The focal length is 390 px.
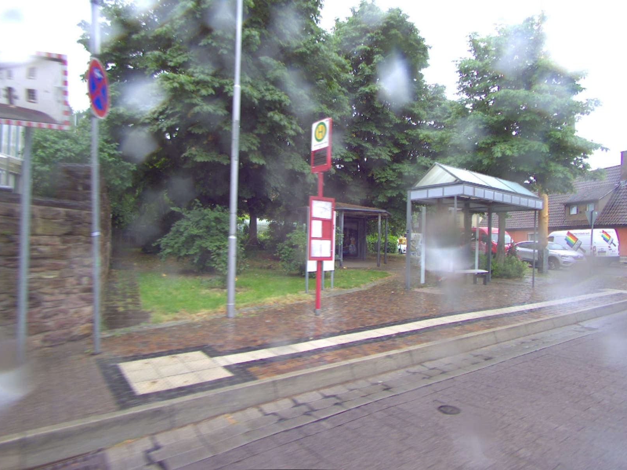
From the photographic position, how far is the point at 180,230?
11190 millimetres

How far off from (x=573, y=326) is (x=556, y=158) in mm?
7993

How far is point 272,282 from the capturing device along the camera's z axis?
9.47m

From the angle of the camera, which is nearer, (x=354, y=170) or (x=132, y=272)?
(x=132, y=272)

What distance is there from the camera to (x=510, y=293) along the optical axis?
9549mm

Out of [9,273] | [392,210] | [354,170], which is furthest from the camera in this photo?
[354,170]

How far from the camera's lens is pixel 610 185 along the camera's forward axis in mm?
32992

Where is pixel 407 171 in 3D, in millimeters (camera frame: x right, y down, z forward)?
(4844, -3167, 20349)

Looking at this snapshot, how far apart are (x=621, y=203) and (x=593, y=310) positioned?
28.7 m

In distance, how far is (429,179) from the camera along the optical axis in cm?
1080

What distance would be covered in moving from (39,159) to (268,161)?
6.67 m

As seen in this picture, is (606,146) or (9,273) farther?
(606,146)

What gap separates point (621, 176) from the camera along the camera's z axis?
32.6 metres

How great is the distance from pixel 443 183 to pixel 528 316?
382cm

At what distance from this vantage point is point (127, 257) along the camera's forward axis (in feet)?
40.6

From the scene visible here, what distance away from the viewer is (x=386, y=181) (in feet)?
69.6

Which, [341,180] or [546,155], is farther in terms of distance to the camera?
[341,180]

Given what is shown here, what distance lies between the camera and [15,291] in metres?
3.83

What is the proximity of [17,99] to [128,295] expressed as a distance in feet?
14.7

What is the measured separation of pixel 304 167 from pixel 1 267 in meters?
9.65

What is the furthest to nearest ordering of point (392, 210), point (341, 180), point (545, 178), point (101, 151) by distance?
point (341, 180) > point (392, 210) > point (545, 178) > point (101, 151)

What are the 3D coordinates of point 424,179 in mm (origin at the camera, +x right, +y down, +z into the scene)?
(3017, -1462, 10725)

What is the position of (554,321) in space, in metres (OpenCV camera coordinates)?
(4.47, 1.54, 7.41)
